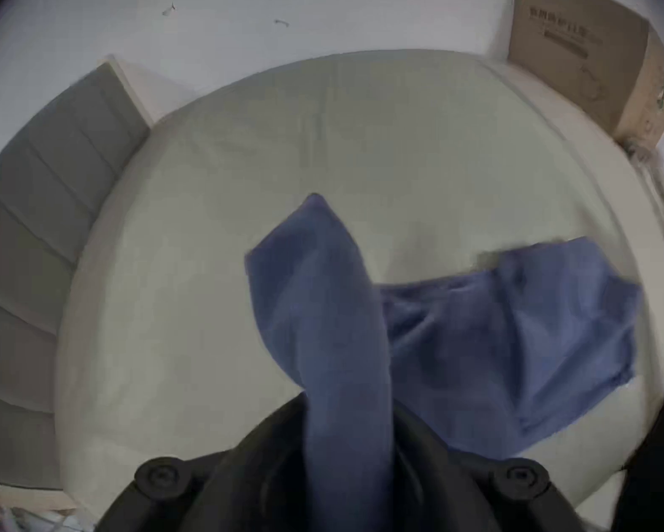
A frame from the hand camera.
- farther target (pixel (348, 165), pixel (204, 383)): pixel (348, 165)
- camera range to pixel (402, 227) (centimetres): 24.3
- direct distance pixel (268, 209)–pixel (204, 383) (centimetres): 21.3
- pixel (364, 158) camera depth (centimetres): 30.6
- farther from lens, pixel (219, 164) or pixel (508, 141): pixel (219, 164)
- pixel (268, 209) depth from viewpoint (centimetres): 29.0
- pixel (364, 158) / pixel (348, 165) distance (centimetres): 2.6
